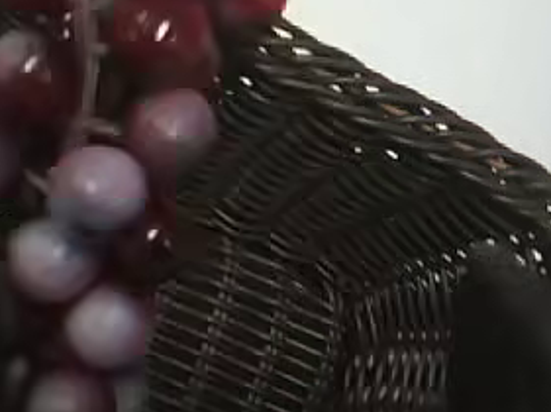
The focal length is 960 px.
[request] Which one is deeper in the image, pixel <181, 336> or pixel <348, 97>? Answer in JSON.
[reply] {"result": "pixel <181, 336>"}
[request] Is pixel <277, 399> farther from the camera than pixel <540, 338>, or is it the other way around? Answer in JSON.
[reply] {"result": "pixel <277, 399>"}
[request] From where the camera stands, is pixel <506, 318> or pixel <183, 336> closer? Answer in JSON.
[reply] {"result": "pixel <506, 318>"}
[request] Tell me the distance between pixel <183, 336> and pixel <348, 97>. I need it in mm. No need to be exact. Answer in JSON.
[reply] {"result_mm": 104}
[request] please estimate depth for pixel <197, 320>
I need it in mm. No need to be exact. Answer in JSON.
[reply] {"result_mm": 323}
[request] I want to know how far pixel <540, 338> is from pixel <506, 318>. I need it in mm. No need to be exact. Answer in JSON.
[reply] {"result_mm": 6}
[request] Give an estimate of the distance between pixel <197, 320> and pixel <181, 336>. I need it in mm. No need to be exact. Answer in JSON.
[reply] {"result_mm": 7}
